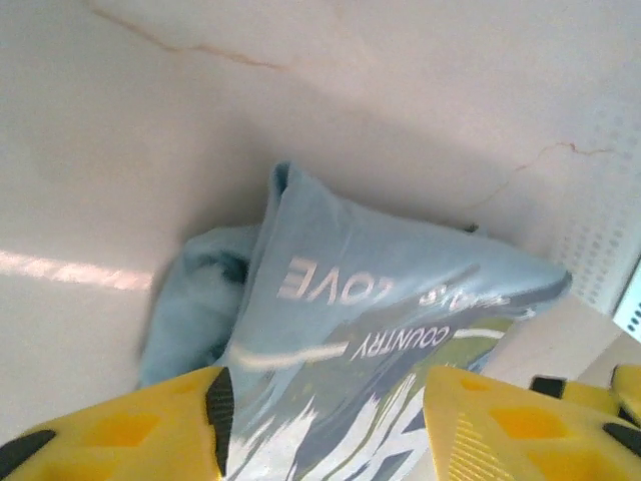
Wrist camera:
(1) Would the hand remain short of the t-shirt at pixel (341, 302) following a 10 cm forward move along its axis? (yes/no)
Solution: no
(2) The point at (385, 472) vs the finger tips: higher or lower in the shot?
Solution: lower
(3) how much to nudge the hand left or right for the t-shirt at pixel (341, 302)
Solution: right by 0.5 cm
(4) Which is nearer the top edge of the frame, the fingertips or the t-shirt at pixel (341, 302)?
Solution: the t-shirt at pixel (341, 302)
